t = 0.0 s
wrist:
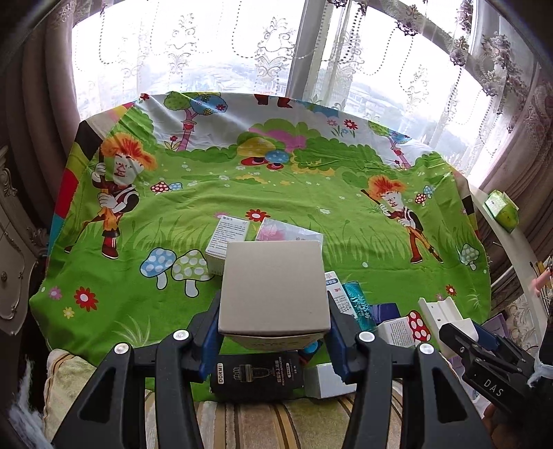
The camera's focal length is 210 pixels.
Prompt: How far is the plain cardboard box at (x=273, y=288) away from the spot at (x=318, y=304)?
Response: I'd say 2.2 cm.

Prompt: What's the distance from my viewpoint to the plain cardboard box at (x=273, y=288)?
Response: That's 9.6 cm.

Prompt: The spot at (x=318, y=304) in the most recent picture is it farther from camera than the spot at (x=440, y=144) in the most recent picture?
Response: no

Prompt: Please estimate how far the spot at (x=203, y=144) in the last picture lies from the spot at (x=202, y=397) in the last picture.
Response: roughly 47.5 cm

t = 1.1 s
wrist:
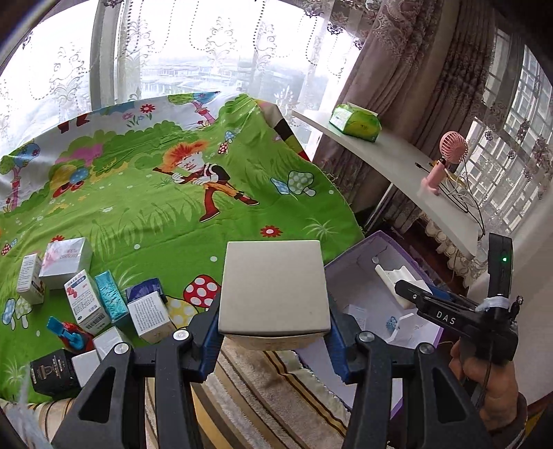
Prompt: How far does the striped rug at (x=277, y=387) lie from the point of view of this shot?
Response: Looks like 15.0 cm.

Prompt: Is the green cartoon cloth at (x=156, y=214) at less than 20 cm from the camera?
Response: no

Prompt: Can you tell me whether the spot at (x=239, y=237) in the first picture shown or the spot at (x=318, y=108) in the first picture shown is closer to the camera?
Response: Looks like the spot at (x=239, y=237) in the first picture shown.

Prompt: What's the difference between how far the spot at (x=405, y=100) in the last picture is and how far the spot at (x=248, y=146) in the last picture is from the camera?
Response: Roughly 32.6 cm farther from the camera.

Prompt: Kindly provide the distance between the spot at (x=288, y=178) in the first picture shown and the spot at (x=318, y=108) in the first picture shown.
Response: Somewhere around 26.7 cm.

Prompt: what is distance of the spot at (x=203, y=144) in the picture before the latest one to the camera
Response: 43.7 cm, roughly.

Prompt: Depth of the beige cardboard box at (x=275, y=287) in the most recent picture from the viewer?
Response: Somewhere near 9.5 cm.

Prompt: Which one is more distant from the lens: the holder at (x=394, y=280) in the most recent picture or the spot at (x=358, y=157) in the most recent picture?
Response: the spot at (x=358, y=157) in the most recent picture

